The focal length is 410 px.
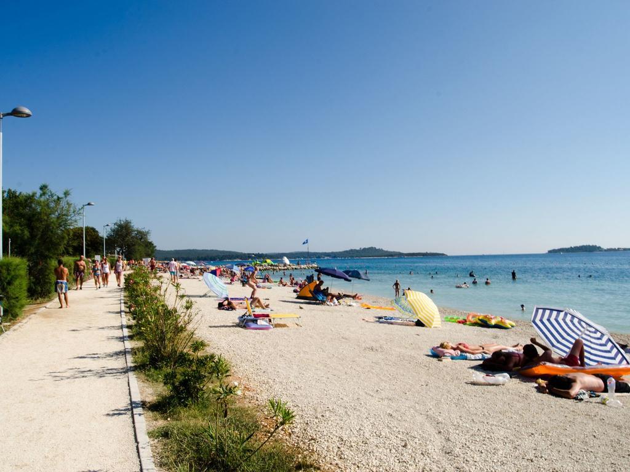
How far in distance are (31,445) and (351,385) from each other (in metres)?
4.10

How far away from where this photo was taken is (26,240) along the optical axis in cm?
1409

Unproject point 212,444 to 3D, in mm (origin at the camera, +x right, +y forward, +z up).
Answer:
(-887, 3576, -1808)

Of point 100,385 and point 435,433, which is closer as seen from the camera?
point 435,433

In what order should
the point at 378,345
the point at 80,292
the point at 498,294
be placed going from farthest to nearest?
the point at 498,294, the point at 80,292, the point at 378,345

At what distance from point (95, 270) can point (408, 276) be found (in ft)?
129

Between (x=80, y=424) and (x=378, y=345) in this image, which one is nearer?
(x=80, y=424)

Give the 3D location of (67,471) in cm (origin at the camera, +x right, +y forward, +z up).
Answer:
(-203, 340, -194)

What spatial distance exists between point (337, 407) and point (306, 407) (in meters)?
0.40

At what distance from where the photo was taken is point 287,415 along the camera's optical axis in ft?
9.67

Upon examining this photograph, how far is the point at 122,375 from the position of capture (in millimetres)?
6031

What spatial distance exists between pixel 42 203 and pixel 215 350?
10254 millimetres

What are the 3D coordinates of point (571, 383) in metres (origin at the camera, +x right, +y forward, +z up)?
(3.98, 6.41, -2.29)

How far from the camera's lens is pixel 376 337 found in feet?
36.2

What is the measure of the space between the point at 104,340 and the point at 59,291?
531 centimetres

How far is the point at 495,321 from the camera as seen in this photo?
14477 millimetres

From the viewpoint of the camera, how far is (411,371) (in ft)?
24.6

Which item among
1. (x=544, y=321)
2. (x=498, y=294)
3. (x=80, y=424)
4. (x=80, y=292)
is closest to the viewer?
(x=80, y=424)

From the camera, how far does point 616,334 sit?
14312 millimetres

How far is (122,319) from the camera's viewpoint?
11.1 meters

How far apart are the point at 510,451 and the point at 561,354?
446 cm

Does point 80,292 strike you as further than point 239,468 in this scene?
Yes

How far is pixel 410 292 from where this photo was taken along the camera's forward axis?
45.2ft
